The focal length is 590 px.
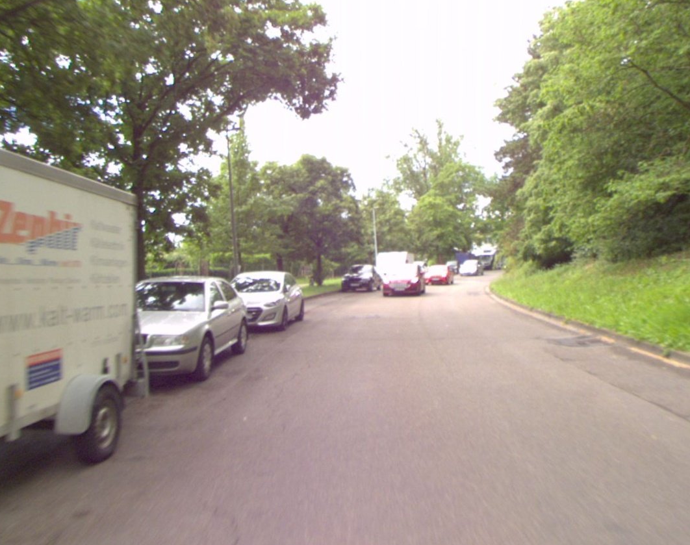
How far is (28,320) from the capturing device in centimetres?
430

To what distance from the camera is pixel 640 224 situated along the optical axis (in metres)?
18.8

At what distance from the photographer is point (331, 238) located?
37455mm

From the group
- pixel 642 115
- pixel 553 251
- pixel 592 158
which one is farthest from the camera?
pixel 553 251

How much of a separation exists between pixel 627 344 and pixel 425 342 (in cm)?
396

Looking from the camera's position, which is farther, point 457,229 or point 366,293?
point 457,229

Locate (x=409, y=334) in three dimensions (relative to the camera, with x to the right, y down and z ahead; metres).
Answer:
(1.49, 1.48, 14.07)

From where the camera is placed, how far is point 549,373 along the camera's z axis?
8913 mm

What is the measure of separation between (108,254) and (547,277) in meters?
22.6

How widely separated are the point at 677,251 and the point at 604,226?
8.70ft

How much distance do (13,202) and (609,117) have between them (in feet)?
66.1

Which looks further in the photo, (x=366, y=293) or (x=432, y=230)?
(x=432, y=230)

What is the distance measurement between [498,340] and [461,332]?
1.78 metres

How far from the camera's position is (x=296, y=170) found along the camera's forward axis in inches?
1174

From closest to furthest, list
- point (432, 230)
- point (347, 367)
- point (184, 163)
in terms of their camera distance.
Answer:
1. point (347, 367)
2. point (184, 163)
3. point (432, 230)

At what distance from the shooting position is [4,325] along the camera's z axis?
395 cm

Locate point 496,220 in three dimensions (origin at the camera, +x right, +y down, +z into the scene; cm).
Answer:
(2014, -698, 8054)

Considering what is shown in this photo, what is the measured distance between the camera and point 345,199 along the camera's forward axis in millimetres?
34331

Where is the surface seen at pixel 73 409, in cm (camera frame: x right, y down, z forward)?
(-215, 108, 459)

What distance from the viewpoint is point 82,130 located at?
758cm

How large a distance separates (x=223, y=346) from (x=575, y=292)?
43.4ft

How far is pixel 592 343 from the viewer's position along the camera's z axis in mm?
11833
